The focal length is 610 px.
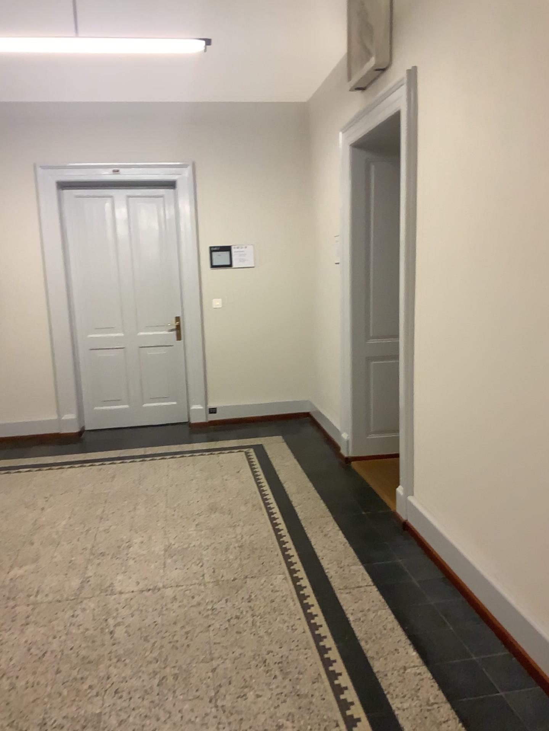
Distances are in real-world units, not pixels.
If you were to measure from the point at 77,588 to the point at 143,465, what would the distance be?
1794 mm

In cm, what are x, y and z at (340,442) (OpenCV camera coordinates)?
(52, 66, 472)

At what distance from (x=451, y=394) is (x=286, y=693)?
1521 mm

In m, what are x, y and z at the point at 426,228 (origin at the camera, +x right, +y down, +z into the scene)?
(0.77, -0.65, 3.07)

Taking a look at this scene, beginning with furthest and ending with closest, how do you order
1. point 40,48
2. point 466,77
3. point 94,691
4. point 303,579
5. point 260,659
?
1. point 40,48
2. point 303,579
3. point 466,77
4. point 260,659
5. point 94,691

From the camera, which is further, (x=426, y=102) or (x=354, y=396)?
(x=354, y=396)

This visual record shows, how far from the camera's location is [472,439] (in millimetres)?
2732

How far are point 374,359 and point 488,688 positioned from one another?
8.85 ft

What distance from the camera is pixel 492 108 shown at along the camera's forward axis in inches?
96.0

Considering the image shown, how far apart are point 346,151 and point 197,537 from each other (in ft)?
9.10

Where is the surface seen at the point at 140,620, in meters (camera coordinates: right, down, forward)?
(-0.58, 1.15, 2.64)

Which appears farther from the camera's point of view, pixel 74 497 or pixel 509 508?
pixel 74 497

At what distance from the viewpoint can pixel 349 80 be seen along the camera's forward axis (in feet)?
14.0

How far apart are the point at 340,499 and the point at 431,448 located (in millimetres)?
892

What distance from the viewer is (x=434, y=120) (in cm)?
294

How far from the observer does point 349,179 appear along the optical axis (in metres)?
4.30

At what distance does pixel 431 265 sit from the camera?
3053mm

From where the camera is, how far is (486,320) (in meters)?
2.54

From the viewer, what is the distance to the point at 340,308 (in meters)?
4.62

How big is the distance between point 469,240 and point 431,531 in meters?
1.54

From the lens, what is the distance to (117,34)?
3494 millimetres

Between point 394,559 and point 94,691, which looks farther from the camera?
point 394,559

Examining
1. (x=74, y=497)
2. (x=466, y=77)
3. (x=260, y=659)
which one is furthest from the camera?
(x=74, y=497)
